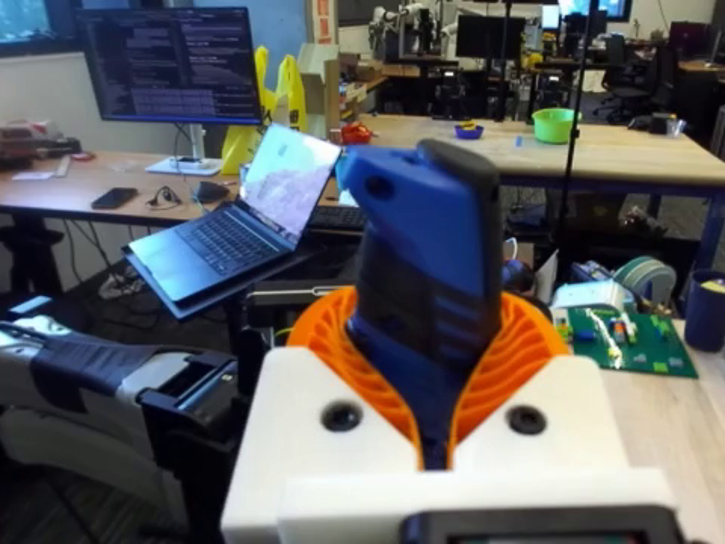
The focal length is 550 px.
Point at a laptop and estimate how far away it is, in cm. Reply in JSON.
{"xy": [240, 236], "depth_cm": 112.7}
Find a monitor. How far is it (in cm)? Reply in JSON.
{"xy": [166, 55], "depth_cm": 180.3}
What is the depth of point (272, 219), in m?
1.144
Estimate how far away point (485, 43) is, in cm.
466.8
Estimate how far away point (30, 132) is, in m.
2.102
